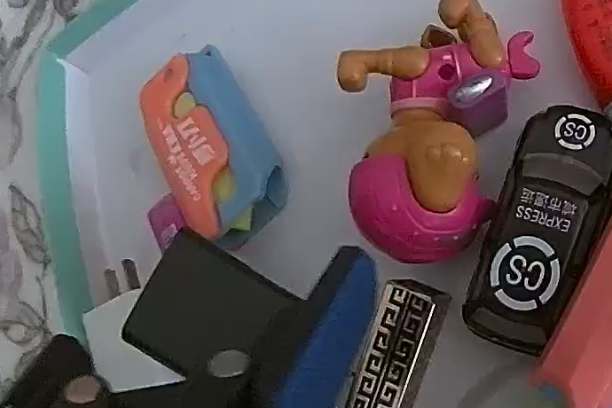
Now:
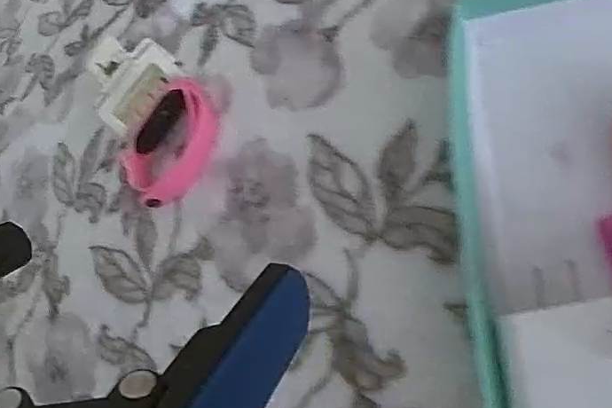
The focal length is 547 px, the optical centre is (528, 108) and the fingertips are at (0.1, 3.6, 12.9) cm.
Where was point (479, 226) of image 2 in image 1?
[76, 243]
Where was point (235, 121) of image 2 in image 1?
out of view
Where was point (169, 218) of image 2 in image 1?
out of view
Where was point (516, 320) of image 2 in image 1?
[83, 319]
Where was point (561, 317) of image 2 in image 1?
[104, 313]
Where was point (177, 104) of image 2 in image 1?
out of view
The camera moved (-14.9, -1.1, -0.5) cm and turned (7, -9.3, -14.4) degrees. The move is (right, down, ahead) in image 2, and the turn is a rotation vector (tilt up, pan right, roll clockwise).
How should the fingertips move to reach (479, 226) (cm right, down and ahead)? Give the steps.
Same point in image 1: (76, 243)
Lens distortion: too large to triangulate
Depth: about 18.7 cm
Right of the camera = (x - centre x) * depth / focal length = (479 - 528) * 18.7 / 547 = -1.7 cm
Down from the camera = (y - centre y) * depth / focal length = (226 - 108) * 18.7 / 547 = 4.0 cm
Offset = (right, down, depth) - fingertips = (-1.7, 4.0, 18.7) - (0.1, 3.6, 12.9) = (-1.8, 0.4, 5.8) cm
Is that point where the fingertips would close? no
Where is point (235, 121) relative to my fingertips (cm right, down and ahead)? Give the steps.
Same point in image 1: out of view, so can't triangulate
Depth: about 24.5 cm
Right of the camera: about -14.7 cm
Down from the camera: about 0.6 cm
Offset = (right, down, depth) - fingertips = (-14.7, 0.6, 24.5) - (0.1, 3.6, 12.9) = (-14.8, -3.0, 11.6) cm
Is that point where the fingertips would close? no
